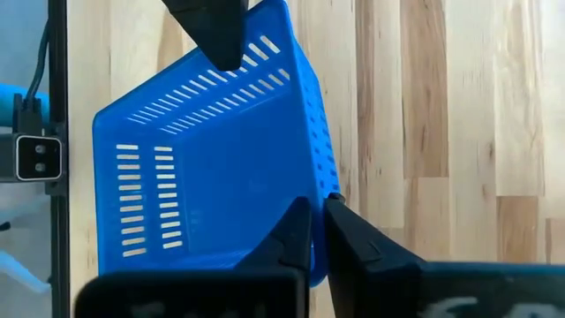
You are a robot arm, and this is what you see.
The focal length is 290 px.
measured depth of pixel [129, 62]: 12.1 in
straight-line distance pixel [164, 118] to pixel [450, 13]: 11.2 in
d_depth(pixel [407, 237], pixel [164, 118]): 3.1 in
pixel [305, 37] depth from viewpoint: 11.5 in
depth to pixel [450, 13]: 11.0 in
pixel [75, 237] distance to camera: 12.3 in
